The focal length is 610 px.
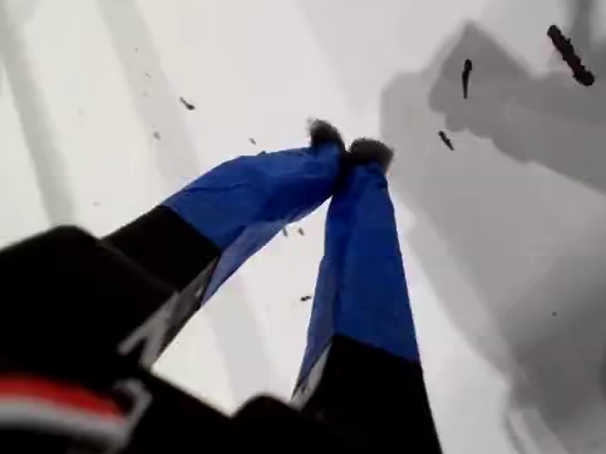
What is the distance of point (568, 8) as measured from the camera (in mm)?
132

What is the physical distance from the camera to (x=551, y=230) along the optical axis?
15.1cm

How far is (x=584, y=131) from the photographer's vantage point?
0.138 metres

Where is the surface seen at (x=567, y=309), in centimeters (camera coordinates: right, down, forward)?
(6.8, 2.1, 15.5)

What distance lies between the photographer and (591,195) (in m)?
0.142

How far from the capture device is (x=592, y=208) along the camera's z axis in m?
0.142

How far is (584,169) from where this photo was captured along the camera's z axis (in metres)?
0.141

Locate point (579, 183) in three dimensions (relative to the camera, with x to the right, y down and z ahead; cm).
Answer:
(6.5, -1.0, 14.3)

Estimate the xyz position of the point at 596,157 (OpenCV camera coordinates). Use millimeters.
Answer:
(67, -16, 138)

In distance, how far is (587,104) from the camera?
5.34 inches

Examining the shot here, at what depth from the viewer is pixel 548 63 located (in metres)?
0.139

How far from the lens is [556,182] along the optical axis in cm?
14.8
